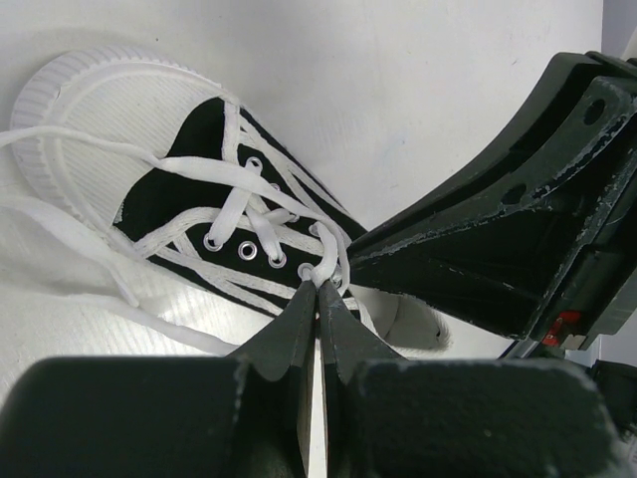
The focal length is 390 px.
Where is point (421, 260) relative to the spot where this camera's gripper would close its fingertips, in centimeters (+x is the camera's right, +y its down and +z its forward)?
(4.5, -1.1, 1.8)

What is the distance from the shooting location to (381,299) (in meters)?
0.273

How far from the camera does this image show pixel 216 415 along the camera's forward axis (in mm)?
31

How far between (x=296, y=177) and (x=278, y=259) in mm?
47

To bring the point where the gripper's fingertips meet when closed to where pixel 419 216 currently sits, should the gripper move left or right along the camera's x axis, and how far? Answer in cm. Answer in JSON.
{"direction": "right", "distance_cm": 4.5}

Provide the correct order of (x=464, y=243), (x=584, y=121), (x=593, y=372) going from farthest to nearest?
(x=593, y=372) → (x=464, y=243) → (x=584, y=121)

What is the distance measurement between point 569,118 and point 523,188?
0.027 m

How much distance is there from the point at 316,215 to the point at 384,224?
0.035 metres

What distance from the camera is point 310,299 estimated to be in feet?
0.404

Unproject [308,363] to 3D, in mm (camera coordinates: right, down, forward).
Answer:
(-3, 23, 75)

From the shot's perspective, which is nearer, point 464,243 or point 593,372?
point 464,243

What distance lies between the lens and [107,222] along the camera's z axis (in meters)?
0.155

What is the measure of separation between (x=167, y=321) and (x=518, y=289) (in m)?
0.175

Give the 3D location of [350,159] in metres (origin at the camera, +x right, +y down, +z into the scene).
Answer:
(0.022, -0.062, 0.286)

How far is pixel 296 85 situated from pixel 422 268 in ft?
0.487

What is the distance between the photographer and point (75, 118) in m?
0.141

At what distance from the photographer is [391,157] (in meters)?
0.314

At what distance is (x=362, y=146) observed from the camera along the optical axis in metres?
0.292

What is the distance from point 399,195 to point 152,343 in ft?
0.712

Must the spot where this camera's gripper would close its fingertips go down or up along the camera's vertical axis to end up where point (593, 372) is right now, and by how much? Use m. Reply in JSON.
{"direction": "down", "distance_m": 0.146}

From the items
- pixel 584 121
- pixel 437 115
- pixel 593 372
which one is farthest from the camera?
pixel 593 372

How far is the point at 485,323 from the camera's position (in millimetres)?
168

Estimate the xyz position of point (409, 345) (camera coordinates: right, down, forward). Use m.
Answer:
(0.057, 0.064, 0.250)

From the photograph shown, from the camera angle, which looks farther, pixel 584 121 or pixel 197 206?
pixel 197 206

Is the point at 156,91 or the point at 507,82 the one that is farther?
the point at 507,82

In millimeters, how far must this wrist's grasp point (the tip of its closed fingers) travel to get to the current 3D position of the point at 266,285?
40

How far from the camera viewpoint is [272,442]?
0.171 ft
